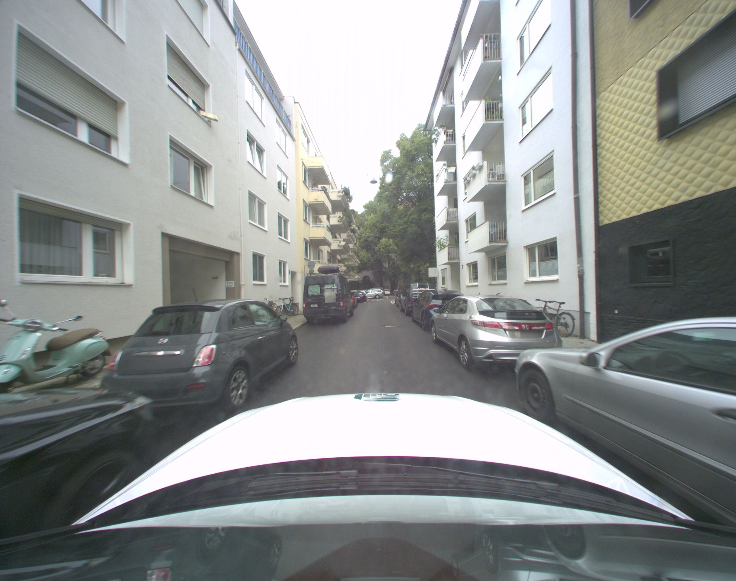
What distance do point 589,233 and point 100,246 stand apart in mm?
12108

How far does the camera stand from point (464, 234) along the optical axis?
17.5 m

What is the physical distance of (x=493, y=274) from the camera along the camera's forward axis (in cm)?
1394

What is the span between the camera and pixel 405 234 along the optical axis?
97.5 ft

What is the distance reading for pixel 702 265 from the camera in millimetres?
4857

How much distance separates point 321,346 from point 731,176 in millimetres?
8621

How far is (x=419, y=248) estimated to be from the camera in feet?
111

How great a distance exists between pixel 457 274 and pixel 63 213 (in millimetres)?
19808

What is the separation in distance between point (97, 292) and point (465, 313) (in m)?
7.65

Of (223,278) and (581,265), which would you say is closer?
(581,265)

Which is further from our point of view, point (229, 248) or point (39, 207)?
point (229, 248)

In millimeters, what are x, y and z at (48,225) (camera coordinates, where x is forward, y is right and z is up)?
(5452, -6435, 1242)

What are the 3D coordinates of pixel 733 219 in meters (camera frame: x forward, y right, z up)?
(4.40, 5.76, 1.09)

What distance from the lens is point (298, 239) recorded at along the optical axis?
1947cm

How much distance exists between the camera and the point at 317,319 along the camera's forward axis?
45.3 feet

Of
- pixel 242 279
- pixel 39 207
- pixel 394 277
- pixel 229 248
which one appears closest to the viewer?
pixel 39 207

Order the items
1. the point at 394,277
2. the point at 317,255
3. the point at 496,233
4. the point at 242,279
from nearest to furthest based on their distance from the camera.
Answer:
1. the point at 242,279
2. the point at 496,233
3. the point at 317,255
4. the point at 394,277

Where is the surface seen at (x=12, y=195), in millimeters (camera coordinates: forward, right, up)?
(4418, -5781, 1483)

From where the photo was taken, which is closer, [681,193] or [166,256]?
[681,193]

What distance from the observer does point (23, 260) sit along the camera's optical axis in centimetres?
454

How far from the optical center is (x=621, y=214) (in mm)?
6397

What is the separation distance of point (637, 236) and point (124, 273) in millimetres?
11667

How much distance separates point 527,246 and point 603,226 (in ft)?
11.9
